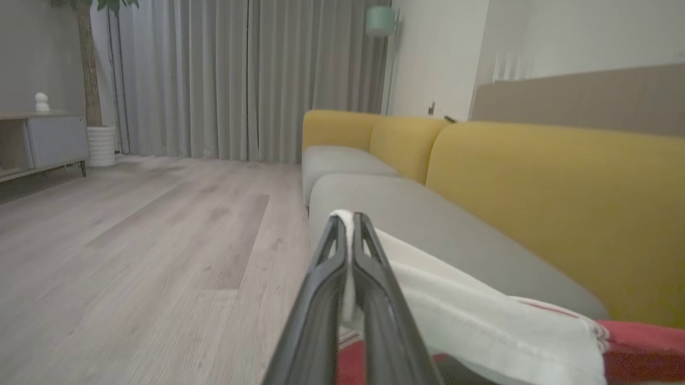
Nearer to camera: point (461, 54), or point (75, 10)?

point (461, 54)

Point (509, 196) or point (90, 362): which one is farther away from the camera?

point (509, 196)

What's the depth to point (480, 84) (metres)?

1.60

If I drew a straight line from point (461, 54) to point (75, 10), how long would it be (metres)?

2.94

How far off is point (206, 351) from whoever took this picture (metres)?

0.74

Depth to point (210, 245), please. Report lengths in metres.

1.30

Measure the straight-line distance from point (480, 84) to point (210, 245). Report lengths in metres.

1.66

